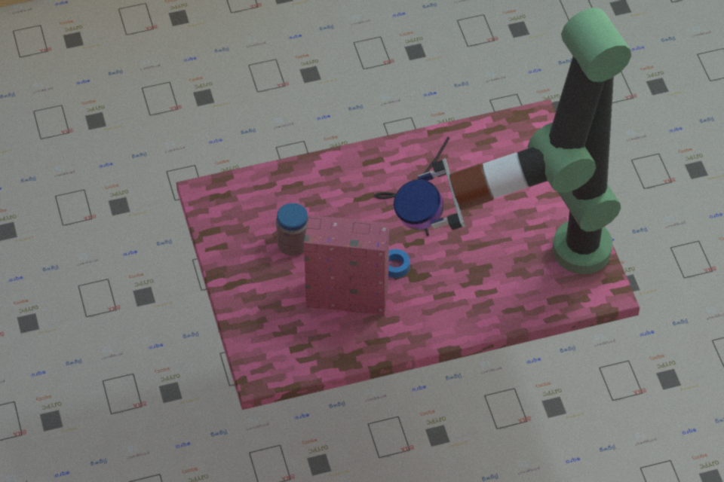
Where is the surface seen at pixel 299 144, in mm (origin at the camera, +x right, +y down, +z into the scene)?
(-150, -234, 5535)

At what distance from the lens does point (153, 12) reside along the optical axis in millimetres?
5786

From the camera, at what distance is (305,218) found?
4.314 m

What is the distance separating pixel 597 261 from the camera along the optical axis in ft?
14.211

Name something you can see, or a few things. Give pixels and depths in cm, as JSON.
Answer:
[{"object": "can", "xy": [418, 204], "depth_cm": 400.7}]

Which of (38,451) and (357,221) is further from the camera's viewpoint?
(38,451)

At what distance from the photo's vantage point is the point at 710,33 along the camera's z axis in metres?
5.742

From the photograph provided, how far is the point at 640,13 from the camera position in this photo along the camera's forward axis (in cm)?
578.2

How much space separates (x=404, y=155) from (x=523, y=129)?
24.7cm

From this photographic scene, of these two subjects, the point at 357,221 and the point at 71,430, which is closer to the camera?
the point at 357,221

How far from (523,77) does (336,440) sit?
1.138 metres

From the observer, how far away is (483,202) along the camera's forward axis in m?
3.997

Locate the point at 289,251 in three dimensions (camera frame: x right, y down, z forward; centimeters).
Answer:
(-13.9, 2.1, 436.6)

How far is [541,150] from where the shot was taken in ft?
13.011

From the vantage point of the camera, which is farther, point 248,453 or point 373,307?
point 248,453

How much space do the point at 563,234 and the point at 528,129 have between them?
0.293 m

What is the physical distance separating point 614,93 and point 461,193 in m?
1.730

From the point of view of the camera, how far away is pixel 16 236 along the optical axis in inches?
211.59
